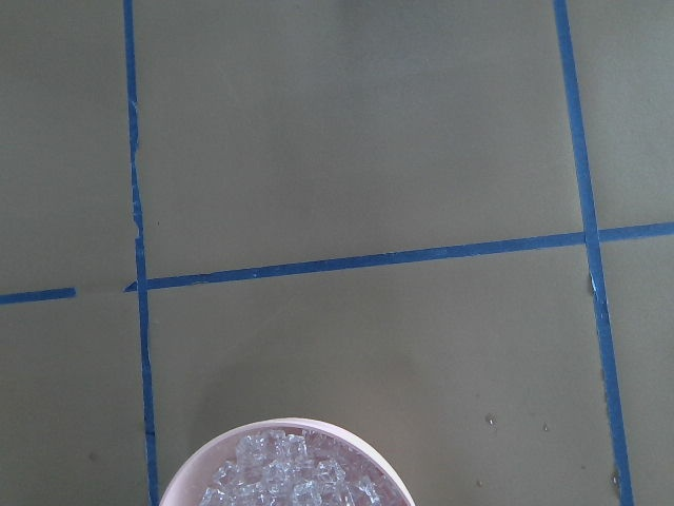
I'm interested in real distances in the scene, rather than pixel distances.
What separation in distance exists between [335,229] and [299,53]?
169 millimetres

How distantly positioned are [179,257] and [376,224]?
7.47 inches

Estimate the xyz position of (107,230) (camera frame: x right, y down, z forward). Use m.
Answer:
(-0.226, -0.021, 0.478)

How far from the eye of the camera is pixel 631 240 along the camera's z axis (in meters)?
0.394

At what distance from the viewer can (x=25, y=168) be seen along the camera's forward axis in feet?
1.639

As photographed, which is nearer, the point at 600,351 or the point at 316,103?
the point at 600,351

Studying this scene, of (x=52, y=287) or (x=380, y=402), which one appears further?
(x=52, y=287)

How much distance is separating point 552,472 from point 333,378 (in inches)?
7.60

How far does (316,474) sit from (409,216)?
225mm

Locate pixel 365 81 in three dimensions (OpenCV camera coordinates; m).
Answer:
(0.025, -0.154, 0.442)

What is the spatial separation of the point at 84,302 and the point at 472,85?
0.417 meters

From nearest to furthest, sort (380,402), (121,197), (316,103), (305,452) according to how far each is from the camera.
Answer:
(305,452)
(380,402)
(316,103)
(121,197)

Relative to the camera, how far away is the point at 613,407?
38.8 centimetres

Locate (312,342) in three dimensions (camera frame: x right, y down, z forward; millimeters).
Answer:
(-23, 81, 435)

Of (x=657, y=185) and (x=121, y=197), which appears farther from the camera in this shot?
(x=121, y=197)

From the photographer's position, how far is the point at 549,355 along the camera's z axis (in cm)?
39.9

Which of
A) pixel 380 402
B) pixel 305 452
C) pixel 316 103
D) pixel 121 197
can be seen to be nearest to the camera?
pixel 305 452

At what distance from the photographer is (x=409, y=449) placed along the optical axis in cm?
41.4

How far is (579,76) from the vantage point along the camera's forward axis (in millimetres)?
410

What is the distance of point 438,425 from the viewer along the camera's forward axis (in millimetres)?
411

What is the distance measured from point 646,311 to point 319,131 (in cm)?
31.3

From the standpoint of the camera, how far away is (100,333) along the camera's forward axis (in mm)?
472

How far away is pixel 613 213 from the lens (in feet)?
1.305
